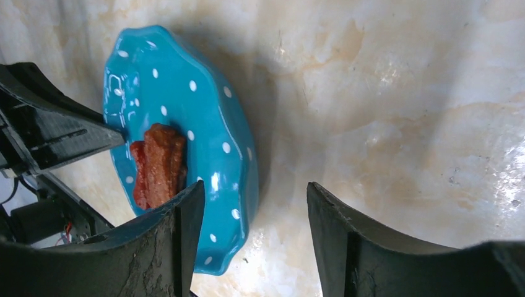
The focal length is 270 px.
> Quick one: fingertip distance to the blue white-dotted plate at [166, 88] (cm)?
11.1 cm
